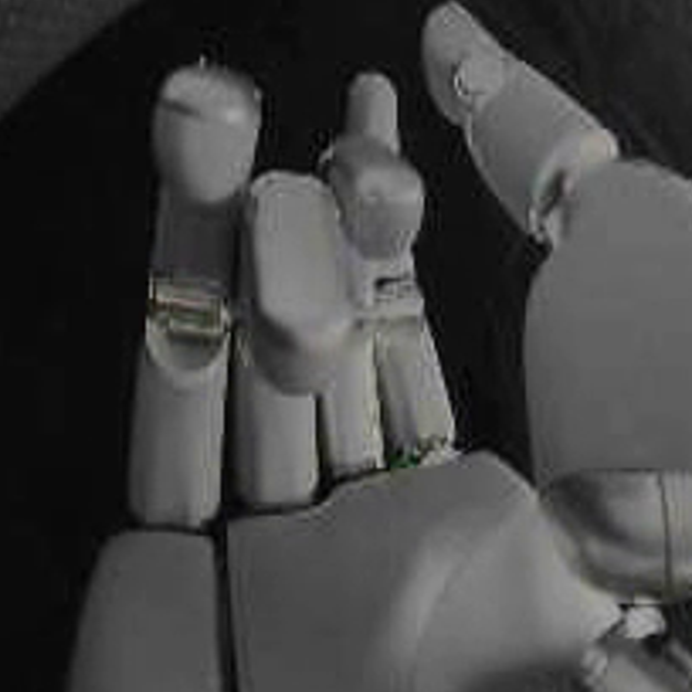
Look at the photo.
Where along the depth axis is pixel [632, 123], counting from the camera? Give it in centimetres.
96.4 centimetres
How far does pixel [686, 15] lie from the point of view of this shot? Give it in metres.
1.092 metres
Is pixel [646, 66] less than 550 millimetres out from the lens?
No
